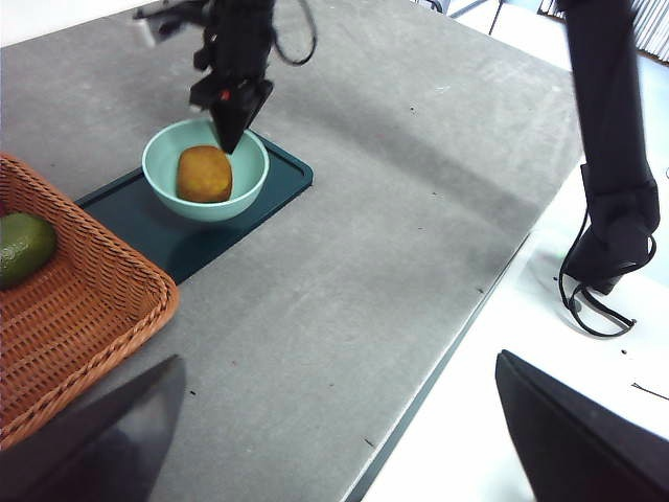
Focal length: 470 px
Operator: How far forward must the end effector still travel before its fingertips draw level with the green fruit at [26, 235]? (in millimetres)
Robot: About 301 millimetres along the axis.
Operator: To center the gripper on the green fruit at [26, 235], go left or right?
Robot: Left, no doubt.
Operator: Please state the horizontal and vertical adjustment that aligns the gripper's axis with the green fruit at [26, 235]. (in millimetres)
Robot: It's 285 millimetres left and 66 millimetres down.
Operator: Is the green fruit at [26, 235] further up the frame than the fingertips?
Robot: Yes.
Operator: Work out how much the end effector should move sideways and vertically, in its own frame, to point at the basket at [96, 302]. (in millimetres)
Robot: Shift 232 millimetres left and 131 millimetres down.
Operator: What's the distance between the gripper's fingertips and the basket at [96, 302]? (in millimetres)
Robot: 399 millimetres.
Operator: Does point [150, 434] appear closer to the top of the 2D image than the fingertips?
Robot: No.
